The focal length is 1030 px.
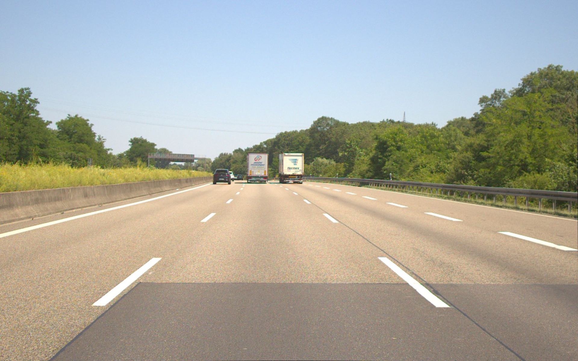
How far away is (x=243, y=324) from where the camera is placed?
10.0 metres

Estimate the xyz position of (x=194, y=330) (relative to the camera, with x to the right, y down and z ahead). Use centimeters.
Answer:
(-87, 142, 963)

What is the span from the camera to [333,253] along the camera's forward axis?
18416 millimetres

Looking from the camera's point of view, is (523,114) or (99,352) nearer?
(99,352)

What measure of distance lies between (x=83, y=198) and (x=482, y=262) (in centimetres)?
2412

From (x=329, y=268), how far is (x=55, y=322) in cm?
620

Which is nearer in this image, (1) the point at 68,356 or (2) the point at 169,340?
(1) the point at 68,356

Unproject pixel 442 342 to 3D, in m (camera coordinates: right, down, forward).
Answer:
(1.37, 1.45, 9.05)

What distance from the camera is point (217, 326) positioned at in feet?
32.5

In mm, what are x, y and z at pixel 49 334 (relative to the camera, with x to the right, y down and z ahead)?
(-2135, 1413, 9283)

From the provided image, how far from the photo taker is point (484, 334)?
379 inches

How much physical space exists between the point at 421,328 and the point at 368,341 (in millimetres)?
1132

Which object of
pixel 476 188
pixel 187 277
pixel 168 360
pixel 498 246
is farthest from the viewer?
pixel 476 188

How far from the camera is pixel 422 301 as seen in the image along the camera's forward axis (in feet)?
38.8

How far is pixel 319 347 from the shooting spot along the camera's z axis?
8.87m

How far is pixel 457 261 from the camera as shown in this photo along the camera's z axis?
56.0 ft

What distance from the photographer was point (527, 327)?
32.6ft

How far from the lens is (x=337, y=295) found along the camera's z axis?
12334 mm

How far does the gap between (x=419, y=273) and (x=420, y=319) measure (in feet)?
15.0

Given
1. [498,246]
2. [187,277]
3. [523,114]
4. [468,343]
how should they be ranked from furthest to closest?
[523,114]
[498,246]
[187,277]
[468,343]

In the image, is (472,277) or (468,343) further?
(472,277)

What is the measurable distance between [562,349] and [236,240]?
1338cm

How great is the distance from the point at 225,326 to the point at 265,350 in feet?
4.23
